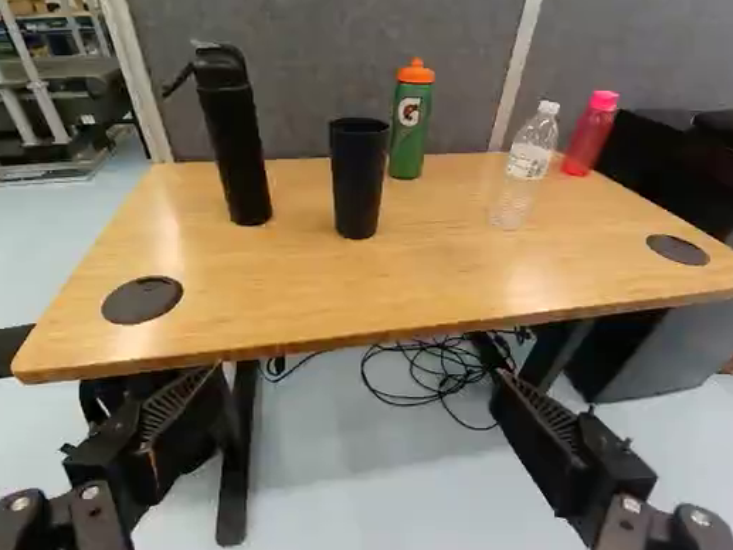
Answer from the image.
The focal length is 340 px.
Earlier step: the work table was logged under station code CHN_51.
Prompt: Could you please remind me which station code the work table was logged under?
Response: It was CHN_51.

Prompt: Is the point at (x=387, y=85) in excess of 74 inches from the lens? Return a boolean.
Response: False

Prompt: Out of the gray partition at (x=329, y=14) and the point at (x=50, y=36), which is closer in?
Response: The gray partition at (x=329, y=14).

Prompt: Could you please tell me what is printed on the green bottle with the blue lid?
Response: Its lid is actually orange; it shows a G logo.

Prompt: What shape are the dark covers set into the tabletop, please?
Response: They are round.

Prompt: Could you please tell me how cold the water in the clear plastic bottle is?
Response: Sorry, the photo can't show that.

